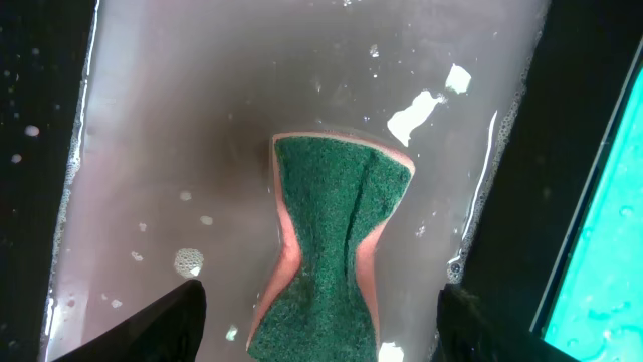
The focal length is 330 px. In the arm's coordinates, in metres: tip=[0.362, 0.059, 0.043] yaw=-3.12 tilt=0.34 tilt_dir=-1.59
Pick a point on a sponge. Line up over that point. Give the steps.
Sponge: at (343, 175)
Spot straight below the gripper: (319, 275)
Gap right in the picture ≈ 0.008 m
Gap up in the picture ≈ 0.034 m
Picture right, in the arm's axes = (cos(yaw), sin(yaw)) = (cos(-3.12), sin(-3.12)) = (-1.000, -0.022)
Picture up, in the arm's axes = (-sin(yaw), cos(yaw)) = (0.022, -1.000)
Move = gap right × picture right + gap up × picture up = 0.008 × (-1.000, -0.022) + 0.034 × (0.022, -1.000) = (-0.007, -0.034) m
New position = tip + move = (0.362, 0.059) + (-0.007, -0.034) = (0.355, 0.025) m
Length of the move = √((-0.007)² + (-0.034)²) = 0.035 m
Lined up to begin with (within 0.02 m)? 0.035 ≥ 0.02, so no
